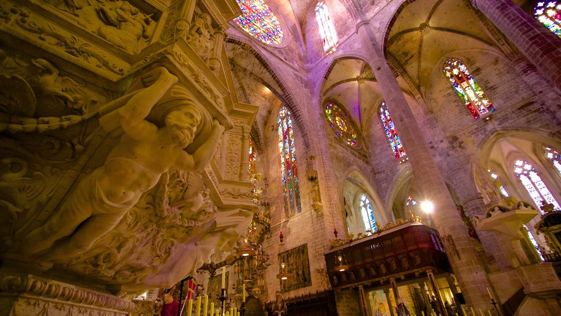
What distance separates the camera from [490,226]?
7.23 metres

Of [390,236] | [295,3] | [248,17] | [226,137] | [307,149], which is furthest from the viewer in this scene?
[295,3]

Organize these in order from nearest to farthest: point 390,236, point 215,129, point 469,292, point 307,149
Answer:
point 215,129, point 469,292, point 390,236, point 307,149

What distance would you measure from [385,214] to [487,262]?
538cm

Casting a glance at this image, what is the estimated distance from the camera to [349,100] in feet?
61.1

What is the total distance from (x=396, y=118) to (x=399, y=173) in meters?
6.86

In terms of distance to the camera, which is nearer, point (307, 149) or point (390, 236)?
point (390, 236)

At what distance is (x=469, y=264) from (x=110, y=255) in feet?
27.1

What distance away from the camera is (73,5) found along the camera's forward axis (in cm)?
190

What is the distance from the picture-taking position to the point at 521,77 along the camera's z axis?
12148 millimetres

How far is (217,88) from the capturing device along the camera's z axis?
229 centimetres

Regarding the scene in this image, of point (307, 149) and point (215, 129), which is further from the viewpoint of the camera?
point (307, 149)

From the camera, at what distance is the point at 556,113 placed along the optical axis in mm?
10531

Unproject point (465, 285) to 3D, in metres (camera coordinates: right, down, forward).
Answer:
(4.74, 3.27, 6.73)

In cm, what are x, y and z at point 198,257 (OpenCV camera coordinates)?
(-85, 101, 269)

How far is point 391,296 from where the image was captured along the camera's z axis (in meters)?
10.9

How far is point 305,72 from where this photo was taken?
16.9 metres

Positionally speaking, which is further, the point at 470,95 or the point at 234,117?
the point at 470,95

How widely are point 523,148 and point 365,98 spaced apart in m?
8.92

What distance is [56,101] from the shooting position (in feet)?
5.01

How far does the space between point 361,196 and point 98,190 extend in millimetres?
17610

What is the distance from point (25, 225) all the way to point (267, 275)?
1170cm

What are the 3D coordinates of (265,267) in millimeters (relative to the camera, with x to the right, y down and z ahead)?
(-649, 4914, 11742)
